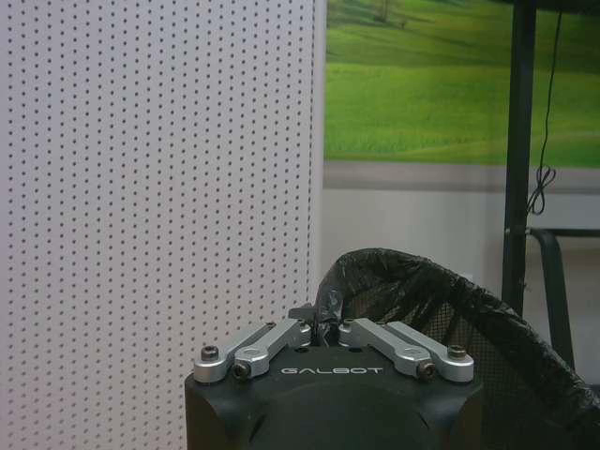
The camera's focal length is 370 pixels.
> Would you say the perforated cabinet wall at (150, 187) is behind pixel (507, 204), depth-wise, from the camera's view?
No
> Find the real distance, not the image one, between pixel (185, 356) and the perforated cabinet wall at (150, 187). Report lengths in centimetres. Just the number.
25.7
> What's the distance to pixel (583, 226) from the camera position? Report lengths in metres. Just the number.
1.184
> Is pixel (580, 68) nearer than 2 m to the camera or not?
Yes
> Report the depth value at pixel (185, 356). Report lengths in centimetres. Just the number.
55.3
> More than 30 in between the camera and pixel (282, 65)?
No
